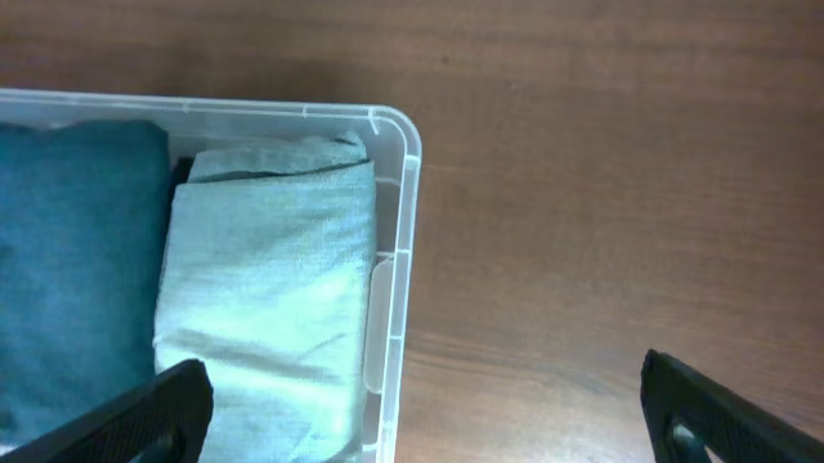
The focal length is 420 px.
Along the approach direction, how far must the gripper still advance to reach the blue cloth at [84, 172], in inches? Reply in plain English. Ignoring sideways offset, the blue cloth at [84, 172] is ahead of the fingertips along the gripper's pointing direction by 7.5 in.
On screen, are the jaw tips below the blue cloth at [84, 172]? Yes.
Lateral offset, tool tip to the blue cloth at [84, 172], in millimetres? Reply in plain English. Taken left-right from the claw, the blue cloth at [84, 172] is located 215 mm left.
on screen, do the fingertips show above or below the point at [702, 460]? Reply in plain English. The fingertips appear above the point at [702, 460] in the image.
